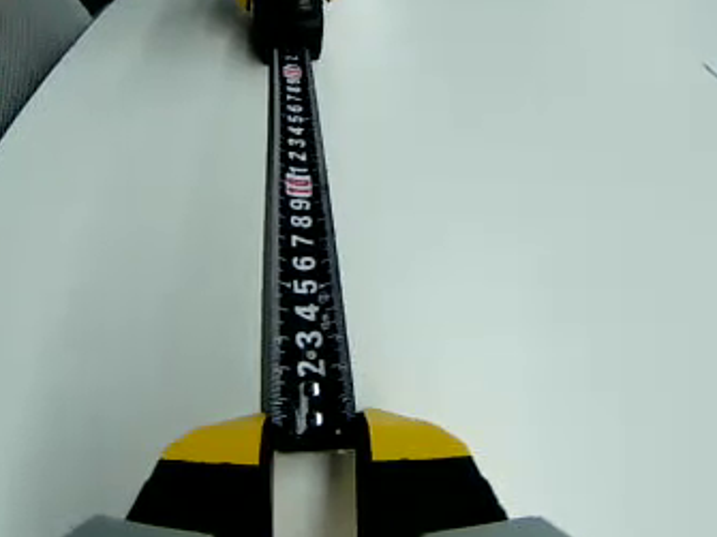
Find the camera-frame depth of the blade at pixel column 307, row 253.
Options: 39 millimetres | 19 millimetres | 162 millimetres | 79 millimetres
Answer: 162 millimetres
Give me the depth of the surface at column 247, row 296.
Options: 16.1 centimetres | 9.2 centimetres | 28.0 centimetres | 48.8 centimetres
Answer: 16.1 centimetres
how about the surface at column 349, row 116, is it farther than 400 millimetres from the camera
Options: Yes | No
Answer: No
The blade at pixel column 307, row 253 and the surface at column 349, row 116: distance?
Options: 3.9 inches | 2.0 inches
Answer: 3.9 inches
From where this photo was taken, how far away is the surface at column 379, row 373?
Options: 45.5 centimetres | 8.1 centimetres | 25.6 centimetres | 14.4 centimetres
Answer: 14.4 centimetres
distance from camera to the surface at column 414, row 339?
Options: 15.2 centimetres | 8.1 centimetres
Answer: 15.2 centimetres
